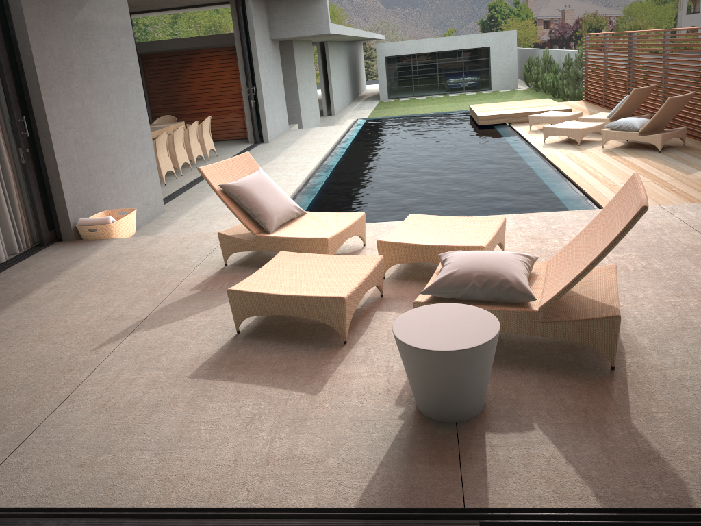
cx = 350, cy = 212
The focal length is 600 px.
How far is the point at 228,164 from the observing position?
5115 millimetres

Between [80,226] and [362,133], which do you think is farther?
[362,133]

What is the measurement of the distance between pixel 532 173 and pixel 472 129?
4.81m

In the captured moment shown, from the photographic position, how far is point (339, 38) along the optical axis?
2109 centimetres

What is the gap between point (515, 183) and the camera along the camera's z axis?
809cm

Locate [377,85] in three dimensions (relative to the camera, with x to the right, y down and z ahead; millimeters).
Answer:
(1923, -9023, 43022)

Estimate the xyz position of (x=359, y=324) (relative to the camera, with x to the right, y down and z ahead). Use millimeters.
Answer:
(56, 685, 3678)

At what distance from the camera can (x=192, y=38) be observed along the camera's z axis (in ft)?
49.6

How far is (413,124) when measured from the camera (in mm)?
15029

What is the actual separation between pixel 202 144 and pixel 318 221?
779 cm

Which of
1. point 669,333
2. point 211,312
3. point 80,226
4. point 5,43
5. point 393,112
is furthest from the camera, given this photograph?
point 393,112

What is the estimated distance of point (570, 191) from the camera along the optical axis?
742 centimetres

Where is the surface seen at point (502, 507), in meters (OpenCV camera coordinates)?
(0.54, 1.05, 2.15)

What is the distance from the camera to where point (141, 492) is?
240 centimetres

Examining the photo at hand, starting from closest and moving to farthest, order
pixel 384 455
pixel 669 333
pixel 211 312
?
pixel 384 455 → pixel 669 333 → pixel 211 312

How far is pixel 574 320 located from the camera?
293cm

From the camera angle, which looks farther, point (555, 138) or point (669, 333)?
point (555, 138)

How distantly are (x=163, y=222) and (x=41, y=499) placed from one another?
5584mm

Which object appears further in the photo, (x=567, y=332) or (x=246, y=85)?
(x=246, y=85)

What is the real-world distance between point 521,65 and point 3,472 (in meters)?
34.9

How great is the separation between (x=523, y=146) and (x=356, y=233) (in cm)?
654

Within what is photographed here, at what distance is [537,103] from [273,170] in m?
7.29

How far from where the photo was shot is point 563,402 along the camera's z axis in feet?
8.92
